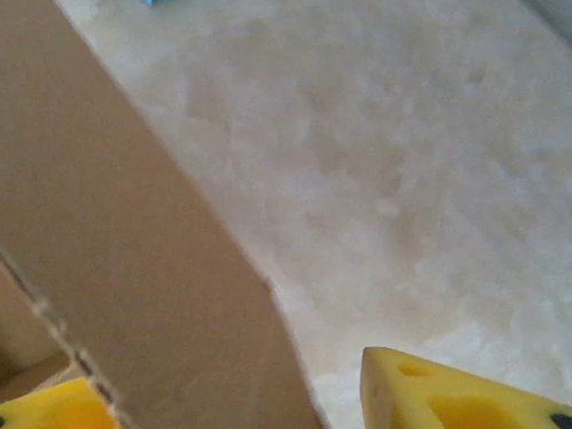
- Depth check: is the point at (x=457, y=328) in front of the point at (x=10, y=412) from the camera's point of view?
- No
- Depth check: is the point at (x=565, y=65) in front of the point at (x=146, y=30) from the camera's point of view?
- No
- How far does the point at (x=525, y=382) lie from the point of view of this shot? (in cm)
- 31.3 cm
- distance camera the point at (x=300, y=328)
(in cm)
- 28.8 cm
- What's the 3D distance the point at (x=457, y=328) to the point at (x=300, y=328)? (in cm)
- 11.0 cm
- What's the z-distance of the point at (x=388, y=133) from the camera? (in cm)
- 32.0 cm
